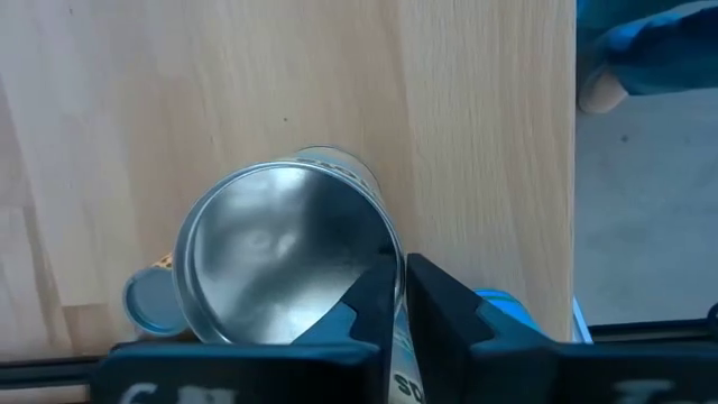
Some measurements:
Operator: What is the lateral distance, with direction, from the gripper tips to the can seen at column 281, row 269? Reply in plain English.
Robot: Estimate: 0.038 m to the left.
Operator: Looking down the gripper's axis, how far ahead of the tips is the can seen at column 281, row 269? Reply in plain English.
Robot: 0.014 m ahead.
